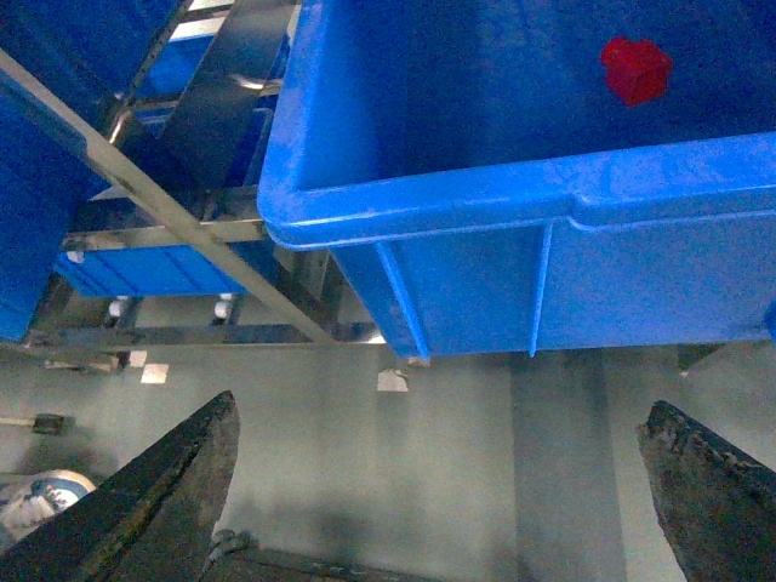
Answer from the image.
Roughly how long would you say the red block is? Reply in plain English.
Maybe 6.2 centimetres.
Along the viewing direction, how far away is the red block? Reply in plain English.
I'd estimate 38.6 centimetres.
